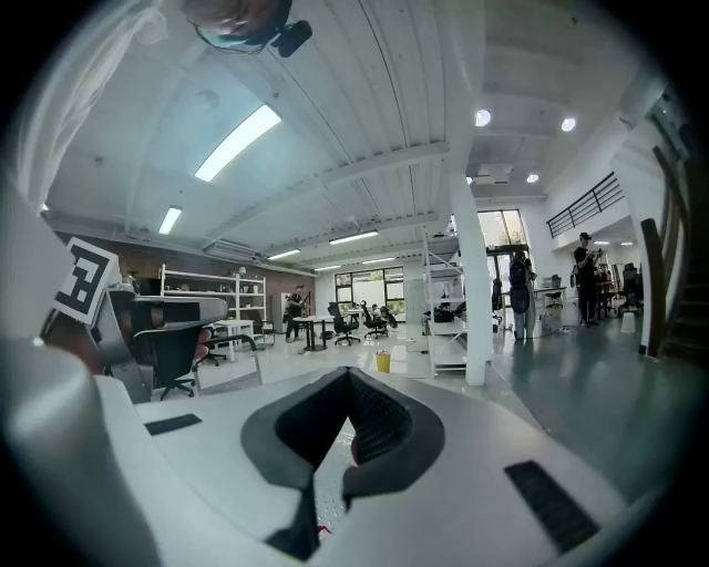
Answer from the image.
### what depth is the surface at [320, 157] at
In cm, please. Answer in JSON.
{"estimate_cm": 176.8}

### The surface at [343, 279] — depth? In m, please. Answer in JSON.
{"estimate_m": 5.136}

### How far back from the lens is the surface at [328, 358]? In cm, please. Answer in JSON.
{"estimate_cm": 305.1}

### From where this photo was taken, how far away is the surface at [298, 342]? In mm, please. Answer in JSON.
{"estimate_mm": 4373}

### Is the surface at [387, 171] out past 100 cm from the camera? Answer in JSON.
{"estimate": true}

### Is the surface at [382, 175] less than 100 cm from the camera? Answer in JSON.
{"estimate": false}

